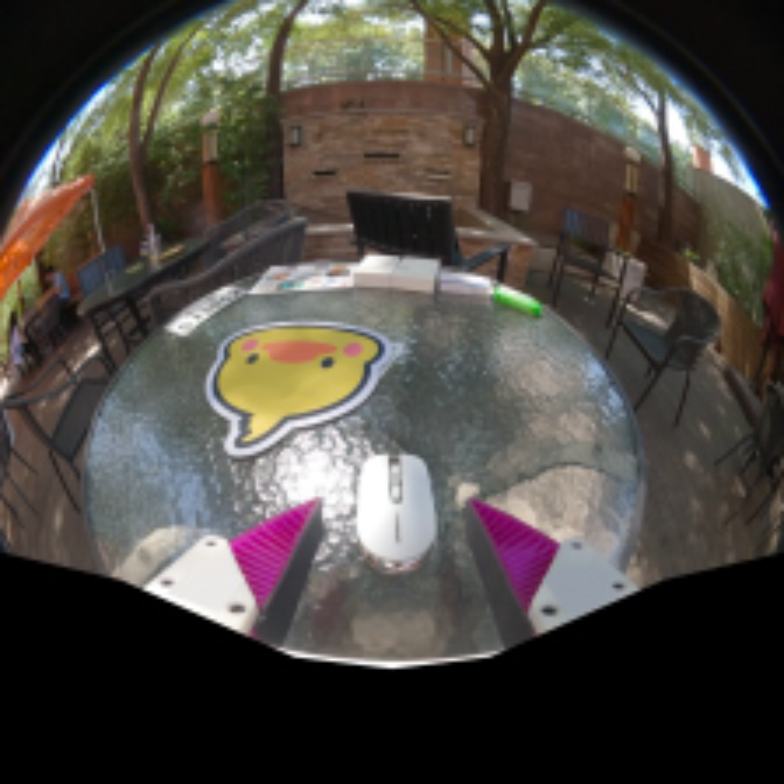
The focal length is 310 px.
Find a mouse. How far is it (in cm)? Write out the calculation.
Position in the image: (397, 509)
Endpoints: (358, 514), (432, 514)
Size in pixels = 432 - 358 = 74 px
Physical size: about 5.3 cm
Depth = focal length * physical size / size in pixels = 310 * 5.3 / 74 = 22.2 cm
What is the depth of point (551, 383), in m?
0.355
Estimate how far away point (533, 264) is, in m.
2.981
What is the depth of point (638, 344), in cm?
115.8
